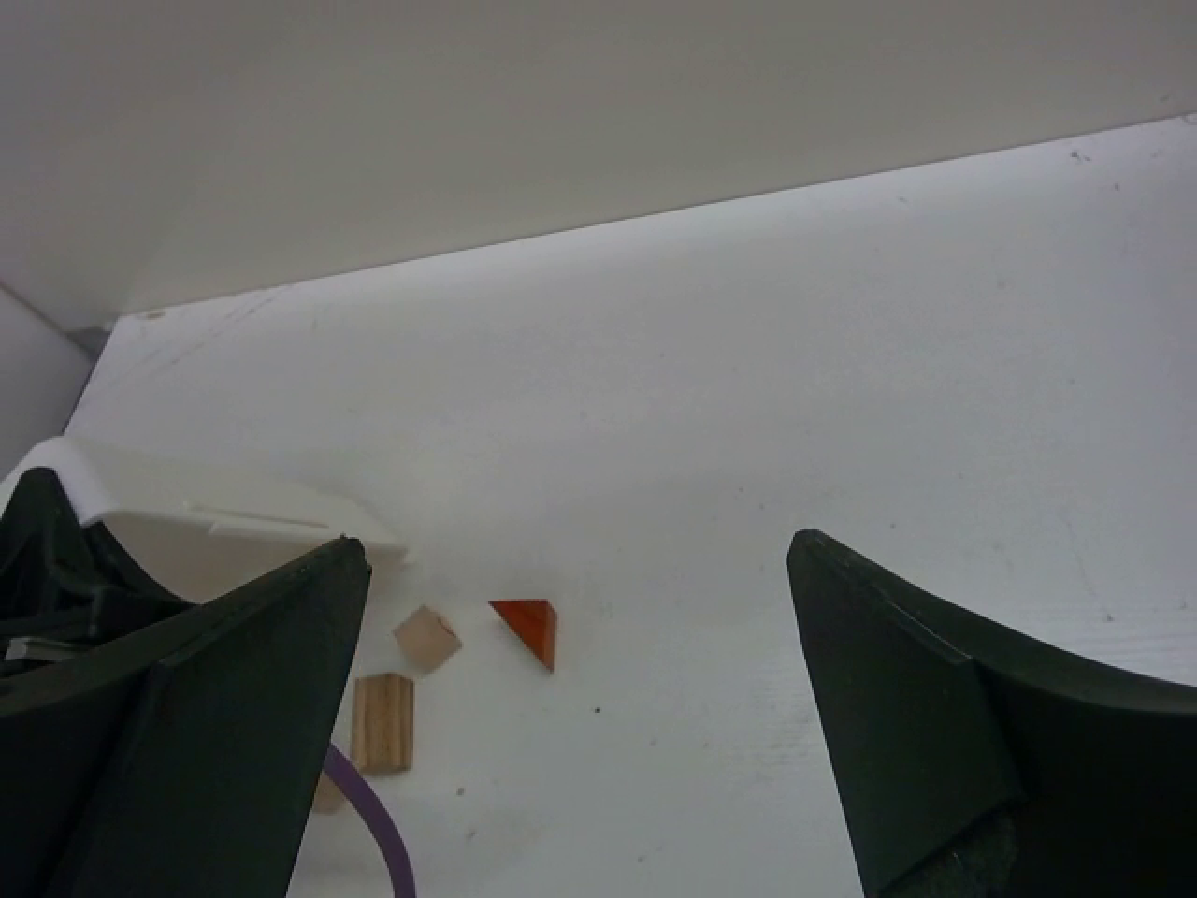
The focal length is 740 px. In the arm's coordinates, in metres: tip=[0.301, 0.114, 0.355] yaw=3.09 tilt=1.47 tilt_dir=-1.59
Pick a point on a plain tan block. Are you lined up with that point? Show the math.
Plain tan block: at (384, 700)
Where the gripper would land, going straight down: (775, 801)
Gap right in the picture ~ -0.241 m
Gap up in the picture ~ 0.068 m
Picture right, in the arm's axes = (cos(yaw), sin(yaw)) = (cos(3.09), sin(3.09)) = (-0.999, 0.052)
Picture up, in the arm's axes = (-sin(yaw), cos(yaw)) = (-0.052, -0.999)
Move = gap right * picture right + gap up * picture up = -0.241 * (-0.999, 0.052) + 0.068 * (-0.052, -0.999) = (0.237, -0.080) m
New position = tip + move = (0.301, 0.114) + (0.237, -0.080) = (0.538, 0.034) m
Length of the move = sqrt(0.237**2 + (-0.080)**2) = 0.250 m
Lined up (within 0.02 m)? 0.250 >= 0.02, so no
